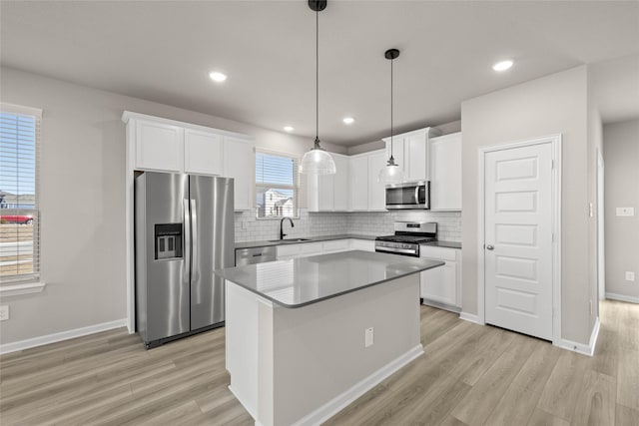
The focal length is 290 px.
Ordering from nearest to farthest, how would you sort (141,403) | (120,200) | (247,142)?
1. (141,403)
2. (120,200)
3. (247,142)

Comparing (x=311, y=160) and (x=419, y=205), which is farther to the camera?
(x=419, y=205)

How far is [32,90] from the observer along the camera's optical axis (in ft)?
9.39

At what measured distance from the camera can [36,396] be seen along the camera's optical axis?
211 cm

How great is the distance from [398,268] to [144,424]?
6.53 ft

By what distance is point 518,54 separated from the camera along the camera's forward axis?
8.25ft

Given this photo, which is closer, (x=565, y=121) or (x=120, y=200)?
(x=565, y=121)

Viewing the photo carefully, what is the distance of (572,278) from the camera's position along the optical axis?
2770mm

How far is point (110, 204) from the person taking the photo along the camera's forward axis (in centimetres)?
329

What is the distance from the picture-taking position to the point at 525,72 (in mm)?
2824

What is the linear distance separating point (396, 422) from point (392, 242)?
278 centimetres

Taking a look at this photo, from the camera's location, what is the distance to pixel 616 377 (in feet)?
7.54

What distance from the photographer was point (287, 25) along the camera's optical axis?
83.8 inches

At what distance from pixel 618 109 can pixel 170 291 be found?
5.81m

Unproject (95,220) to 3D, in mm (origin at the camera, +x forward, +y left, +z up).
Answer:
(3201, 2467, -88)

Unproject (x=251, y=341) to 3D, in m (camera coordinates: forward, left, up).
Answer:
(1.88, 0.44, -0.83)

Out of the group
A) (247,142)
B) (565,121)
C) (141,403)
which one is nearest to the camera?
(141,403)

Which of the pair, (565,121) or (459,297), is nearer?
(565,121)

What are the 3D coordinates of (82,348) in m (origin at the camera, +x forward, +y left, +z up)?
(2.83, 2.31, -1.32)

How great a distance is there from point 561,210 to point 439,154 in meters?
1.71

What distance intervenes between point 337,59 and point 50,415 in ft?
11.2

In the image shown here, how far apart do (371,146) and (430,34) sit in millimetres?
3474

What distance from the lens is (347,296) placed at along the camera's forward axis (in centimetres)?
206
